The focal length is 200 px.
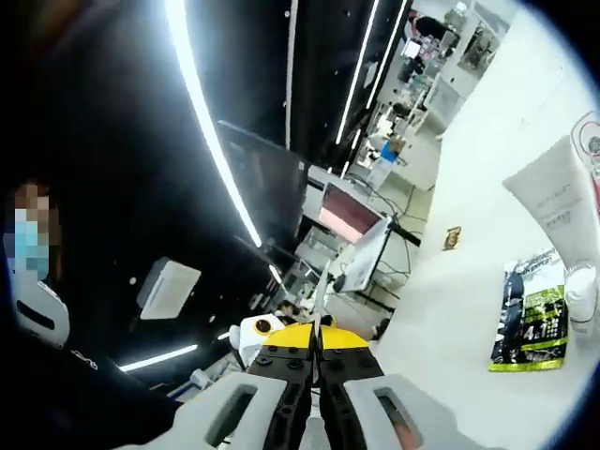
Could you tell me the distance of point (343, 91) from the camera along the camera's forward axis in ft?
12.873

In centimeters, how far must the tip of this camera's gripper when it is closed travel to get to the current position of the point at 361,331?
166.1

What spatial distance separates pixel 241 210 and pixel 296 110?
208.1cm

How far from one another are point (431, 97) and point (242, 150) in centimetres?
156.1

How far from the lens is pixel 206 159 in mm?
2191

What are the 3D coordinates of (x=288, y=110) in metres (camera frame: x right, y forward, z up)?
(-0.406, 2.895, 2.115)

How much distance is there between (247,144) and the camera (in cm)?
57.0

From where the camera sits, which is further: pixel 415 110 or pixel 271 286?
pixel 271 286

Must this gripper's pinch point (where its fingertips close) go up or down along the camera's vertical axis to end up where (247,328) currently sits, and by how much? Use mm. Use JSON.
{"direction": "down", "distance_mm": 76}

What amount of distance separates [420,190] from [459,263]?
3.381m

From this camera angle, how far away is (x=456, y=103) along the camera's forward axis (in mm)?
1106

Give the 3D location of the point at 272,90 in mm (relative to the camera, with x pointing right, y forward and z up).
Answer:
(-602, 2387, 2178)

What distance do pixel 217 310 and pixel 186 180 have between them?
3947 millimetres

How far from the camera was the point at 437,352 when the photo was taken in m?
0.245

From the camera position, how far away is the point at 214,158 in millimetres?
1932

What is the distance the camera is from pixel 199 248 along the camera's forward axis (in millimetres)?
2969

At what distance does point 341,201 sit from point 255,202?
0.500 meters

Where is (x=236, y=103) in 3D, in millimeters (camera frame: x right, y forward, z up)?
(-989, 2053, 1713)

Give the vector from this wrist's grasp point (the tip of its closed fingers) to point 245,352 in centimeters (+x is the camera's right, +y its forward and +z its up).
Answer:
(-9.8, 8.6, -10.0)

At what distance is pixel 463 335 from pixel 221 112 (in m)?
2.780

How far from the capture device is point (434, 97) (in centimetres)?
111.5

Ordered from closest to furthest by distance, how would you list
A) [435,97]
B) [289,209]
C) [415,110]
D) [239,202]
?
1. [289,209]
2. [435,97]
3. [415,110]
4. [239,202]

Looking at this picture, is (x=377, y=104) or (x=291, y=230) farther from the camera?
(x=377, y=104)

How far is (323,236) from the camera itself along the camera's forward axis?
5383mm

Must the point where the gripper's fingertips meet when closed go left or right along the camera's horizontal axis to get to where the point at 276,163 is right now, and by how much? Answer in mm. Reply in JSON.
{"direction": "left", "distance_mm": 122}

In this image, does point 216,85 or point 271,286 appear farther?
point 271,286

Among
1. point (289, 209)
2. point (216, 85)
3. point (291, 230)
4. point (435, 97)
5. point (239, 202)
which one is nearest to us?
point (289, 209)
